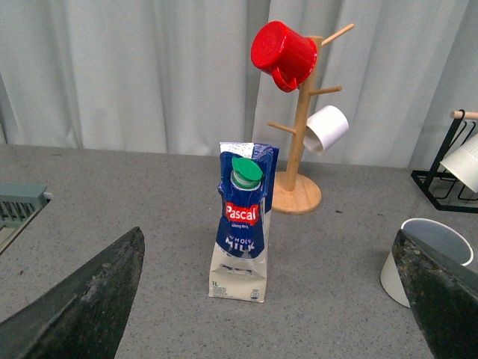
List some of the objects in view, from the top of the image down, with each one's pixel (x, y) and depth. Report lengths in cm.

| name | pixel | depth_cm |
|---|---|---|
| red mug | [277, 50] | 38.7 |
| white mug | [325, 127] | 51.3 |
| white mug | [462, 163] | 54.2 |
| black dish rack | [442, 188] | 64.6 |
| wooden mug tree | [294, 193] | 58.7 |
| white mug | [440, 236] | 39.9 |
| blue and white carton | [238, 267] | 34.1 |

